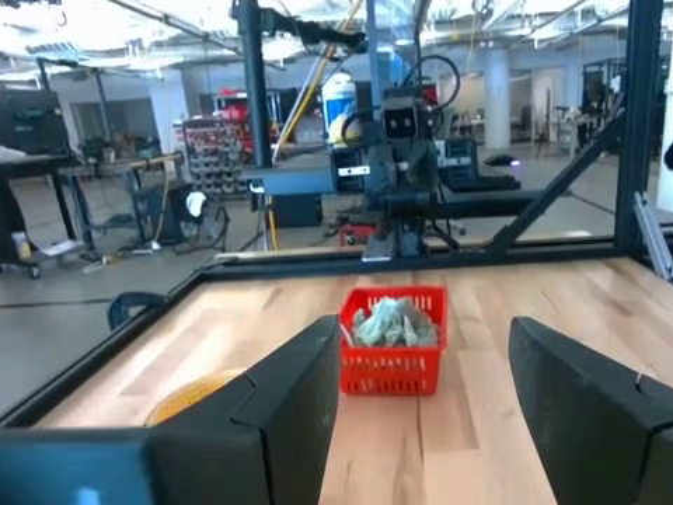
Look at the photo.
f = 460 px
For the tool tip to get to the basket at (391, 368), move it 0.6 cm to the left, 14.5 cm down and 20.5 cm forward.
